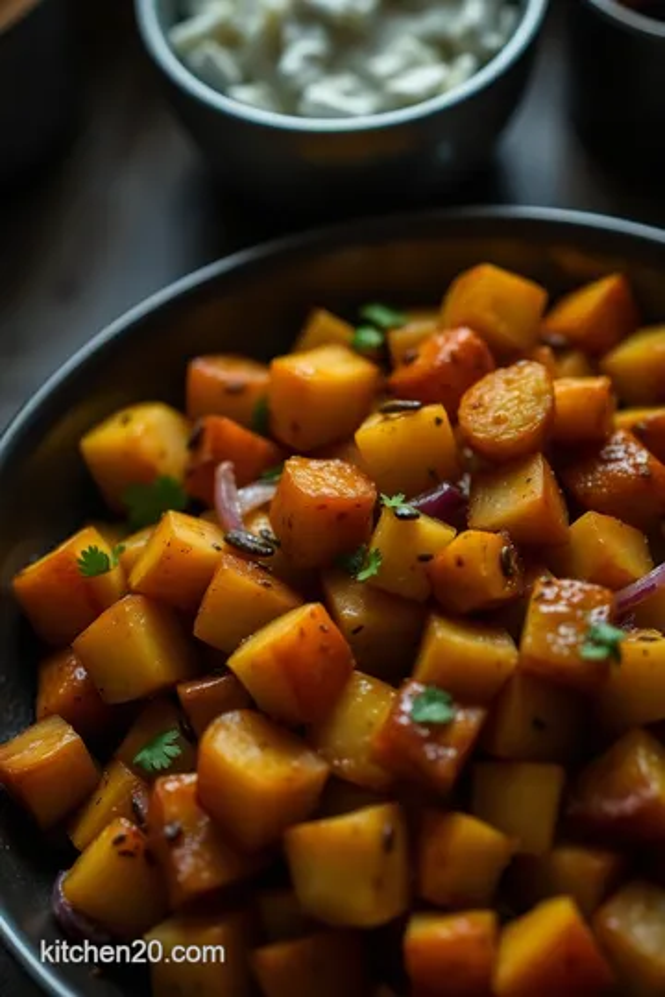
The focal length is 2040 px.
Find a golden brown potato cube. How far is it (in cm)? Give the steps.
Pixel: (257, 778)
Edges: (218, 717), (287, 826)
Apparent size = sqrt((287 - 218)^2 + (826 - 717)^2) = 129 px
Actual size ≈ 2.3 cm
Depth = focal length * actual size / apparent size = 2040 * 2.3 / 129 = 36.4 cm
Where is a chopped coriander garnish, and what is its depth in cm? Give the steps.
Pixel: (154, 501)
Edges: (128, 512), (181, 488)
Apparent size = sqrt((181 - 128)^2 + (512 - 488)^2) = 58 px
Actual size ≈ 1.2 cm
Depth = focal length * actual size / apparent size = 2040 * 1.2 / 58 = 42.2 cm
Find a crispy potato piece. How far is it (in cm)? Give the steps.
Pixel: (351, 866)
Edges: (290, 874), (407, 861)
Apparent size = sqrt((407 - 290)^2 + (874 - 861)^2) = 118 px
Actual size ≈ 2.0 cm
Depth = focal length * actual size / apparent size = 2040 * 2.0 / 118 = 34.6 cm
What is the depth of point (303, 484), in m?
0.392
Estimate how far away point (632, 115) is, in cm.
48.9
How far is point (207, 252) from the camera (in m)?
0.509
